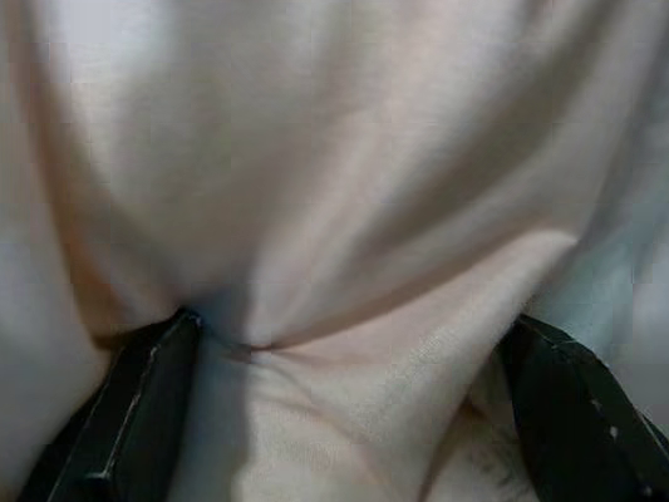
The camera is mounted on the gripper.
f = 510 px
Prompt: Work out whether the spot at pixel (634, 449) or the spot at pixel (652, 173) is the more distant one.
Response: It's the spot at pixel (652, 173).

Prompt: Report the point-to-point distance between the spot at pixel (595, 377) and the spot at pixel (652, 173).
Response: About 1.6 inches apart.

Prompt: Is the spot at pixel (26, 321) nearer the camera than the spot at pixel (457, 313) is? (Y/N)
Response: Y

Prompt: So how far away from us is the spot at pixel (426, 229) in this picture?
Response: Close to 3.1 inches.

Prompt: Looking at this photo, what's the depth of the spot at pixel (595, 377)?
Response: Close to 3.0 inches.

